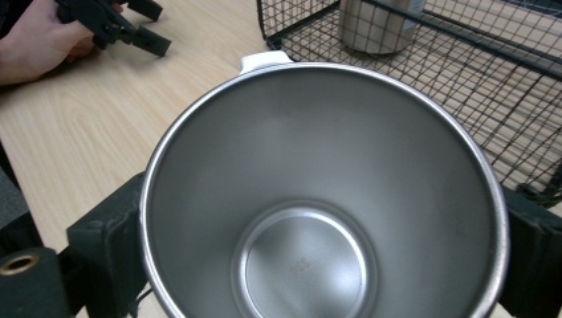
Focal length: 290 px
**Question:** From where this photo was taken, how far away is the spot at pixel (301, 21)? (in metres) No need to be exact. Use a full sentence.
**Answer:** The depth of the spot at pixel (301, 21) is 0.39 m.

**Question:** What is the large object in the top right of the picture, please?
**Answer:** It is a black wire basket.

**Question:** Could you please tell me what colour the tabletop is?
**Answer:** Light wood, beige

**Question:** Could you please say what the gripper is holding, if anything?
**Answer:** A round metal cup

